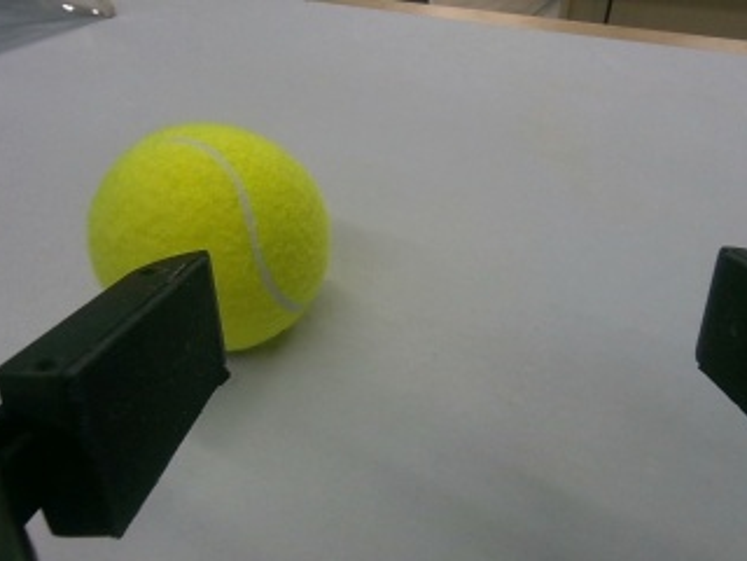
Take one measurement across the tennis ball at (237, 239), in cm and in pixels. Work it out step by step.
Real size ≈ 6.2 cm
Endpoints: (108, 172), (322, 283)
Size in the image = √((322 − 108)² + (283 − 172)²) = 241 px
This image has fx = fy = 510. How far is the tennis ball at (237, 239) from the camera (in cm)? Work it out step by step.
Distance from the camera = focal length × real size ÷ size in the image = 510 × 6.2 ÷ 241 = 13.1 cm
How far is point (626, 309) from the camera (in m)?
0.169
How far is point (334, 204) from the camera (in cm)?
22.1
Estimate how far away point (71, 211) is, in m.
0.225
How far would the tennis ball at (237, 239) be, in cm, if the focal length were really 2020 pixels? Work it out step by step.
Distance from the camera = focal length × real size ÷ size in the image = 2020 × 6.2 ÷ 241 = 52.0 cm
